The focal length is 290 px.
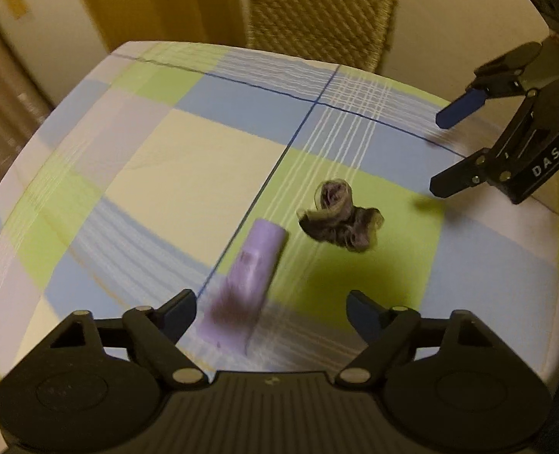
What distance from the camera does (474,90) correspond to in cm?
18.0

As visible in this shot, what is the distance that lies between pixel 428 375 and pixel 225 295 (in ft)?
0.58

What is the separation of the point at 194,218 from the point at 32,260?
0.23m

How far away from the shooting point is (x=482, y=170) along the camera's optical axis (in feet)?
0.45

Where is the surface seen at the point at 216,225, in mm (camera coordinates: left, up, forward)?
(57, 2, 255)

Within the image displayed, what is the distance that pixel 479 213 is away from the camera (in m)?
0.24

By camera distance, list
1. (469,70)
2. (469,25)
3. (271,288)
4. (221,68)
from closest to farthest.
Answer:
(271,288) → (221,68) → (469,25) → (469,70)

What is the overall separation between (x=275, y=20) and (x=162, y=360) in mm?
888

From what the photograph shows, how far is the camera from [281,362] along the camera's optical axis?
0.20 m

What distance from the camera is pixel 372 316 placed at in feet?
0.39

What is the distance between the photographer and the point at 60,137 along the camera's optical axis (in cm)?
34.0

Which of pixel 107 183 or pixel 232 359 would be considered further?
pixel 107 183

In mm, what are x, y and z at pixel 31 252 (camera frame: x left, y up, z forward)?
(310, -34, 257)

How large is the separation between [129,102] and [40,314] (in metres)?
0.31

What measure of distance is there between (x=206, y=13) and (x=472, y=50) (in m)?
0.76

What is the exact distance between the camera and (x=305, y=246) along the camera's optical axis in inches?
9.43

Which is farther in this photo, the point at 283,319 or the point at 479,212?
the point at 479,212

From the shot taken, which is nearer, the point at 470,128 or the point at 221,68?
the point at 470,128

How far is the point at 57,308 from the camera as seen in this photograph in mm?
227

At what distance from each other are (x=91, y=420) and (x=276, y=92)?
355 millimetres

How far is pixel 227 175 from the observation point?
0.28 meters

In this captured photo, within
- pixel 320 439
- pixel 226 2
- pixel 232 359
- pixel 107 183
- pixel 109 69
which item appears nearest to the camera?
pixel 320 439

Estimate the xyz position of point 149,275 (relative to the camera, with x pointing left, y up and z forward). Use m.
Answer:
(0.118, -0.044, 0.239)
